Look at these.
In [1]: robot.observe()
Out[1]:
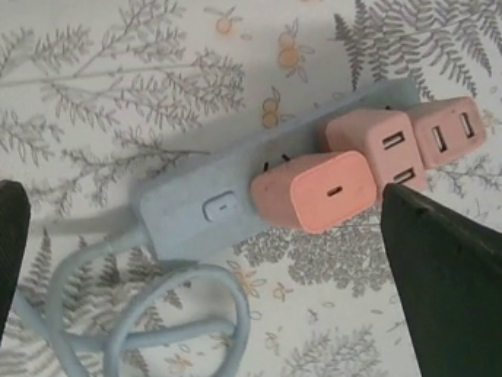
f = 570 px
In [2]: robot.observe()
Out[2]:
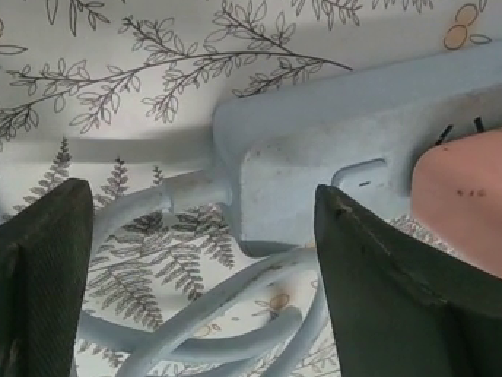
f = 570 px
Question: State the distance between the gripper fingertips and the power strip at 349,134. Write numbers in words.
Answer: Two inches

